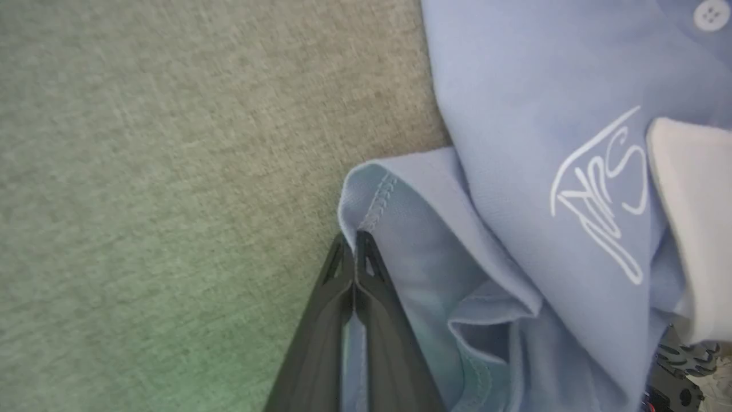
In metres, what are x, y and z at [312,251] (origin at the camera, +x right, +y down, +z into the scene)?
(-0.018, 0.018, 0.099)

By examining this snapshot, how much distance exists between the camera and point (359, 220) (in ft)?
0.320

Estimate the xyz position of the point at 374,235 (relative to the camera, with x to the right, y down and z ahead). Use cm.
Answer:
(0.4, 1.3, 9.9)

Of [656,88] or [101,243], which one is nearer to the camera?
[101,243]

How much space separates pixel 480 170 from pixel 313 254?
6.5 cm

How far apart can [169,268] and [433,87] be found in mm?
112

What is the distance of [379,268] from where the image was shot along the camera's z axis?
0.276ft

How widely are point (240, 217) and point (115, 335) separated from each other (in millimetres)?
52

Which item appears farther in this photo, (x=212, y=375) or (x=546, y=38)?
(x=546, y=38)

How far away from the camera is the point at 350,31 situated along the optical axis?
0.104 metres

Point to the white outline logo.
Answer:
(600, 199)

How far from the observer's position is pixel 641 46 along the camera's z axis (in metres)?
0.127

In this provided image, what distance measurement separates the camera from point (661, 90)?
121mm

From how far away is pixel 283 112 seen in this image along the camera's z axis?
0.097 m

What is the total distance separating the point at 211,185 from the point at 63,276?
0.051 m

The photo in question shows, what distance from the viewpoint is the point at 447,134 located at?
0.111m

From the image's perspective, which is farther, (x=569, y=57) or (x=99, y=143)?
(x=569, y=57)

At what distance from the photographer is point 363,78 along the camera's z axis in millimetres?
104
